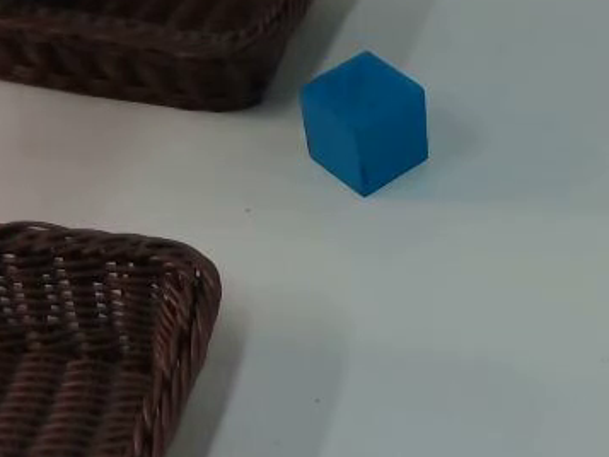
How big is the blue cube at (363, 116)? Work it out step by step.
Real size ~ 6.6 cm
Endpoints: (334, 69), (399, 175)
Apparent size = sqrt((399 - 334)**2 + (175 - 69)**2) = 124 px
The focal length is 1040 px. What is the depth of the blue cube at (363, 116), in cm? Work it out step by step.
Distance from the camera = focal length * real size / apparent size = 1040 * 6.6 / 124 = 55.4 cm
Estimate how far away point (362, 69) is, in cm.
56.5
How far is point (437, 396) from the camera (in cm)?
48.1
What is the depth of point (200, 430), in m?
0.47
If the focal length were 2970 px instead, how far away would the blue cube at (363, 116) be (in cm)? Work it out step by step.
Distance from the camera = focal length * real size / apparent size = 2970 * 6.6 / 124 = 158.1 cm
